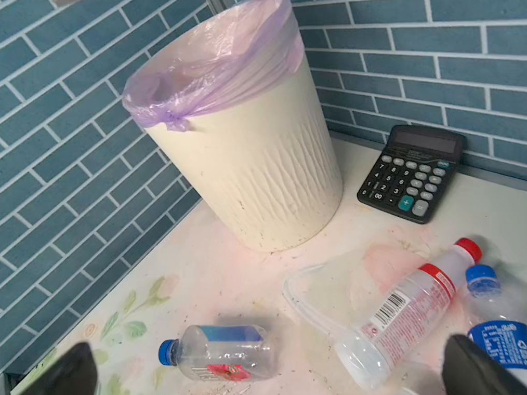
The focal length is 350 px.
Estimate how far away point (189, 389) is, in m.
0.48
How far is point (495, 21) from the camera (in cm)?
39.9
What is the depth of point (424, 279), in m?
0.40
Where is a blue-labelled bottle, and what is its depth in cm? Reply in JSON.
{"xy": [501, 332], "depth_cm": 32.7}
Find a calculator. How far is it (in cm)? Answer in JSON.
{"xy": [404, 187], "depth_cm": 53.9}
